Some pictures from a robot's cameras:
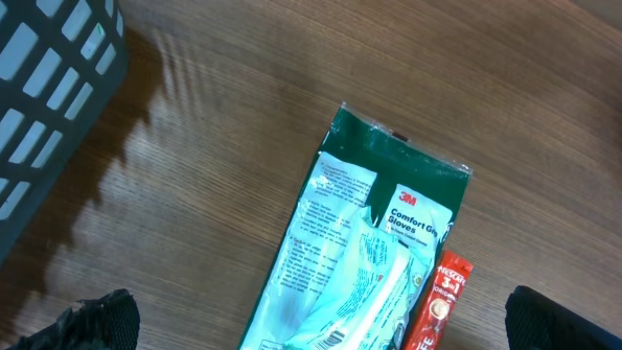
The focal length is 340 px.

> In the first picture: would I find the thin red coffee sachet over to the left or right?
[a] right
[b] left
[a] right
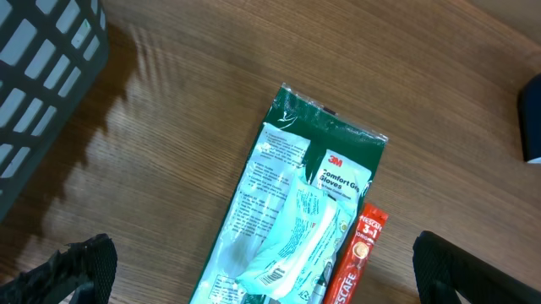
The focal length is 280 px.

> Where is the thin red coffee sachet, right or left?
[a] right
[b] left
[a] right
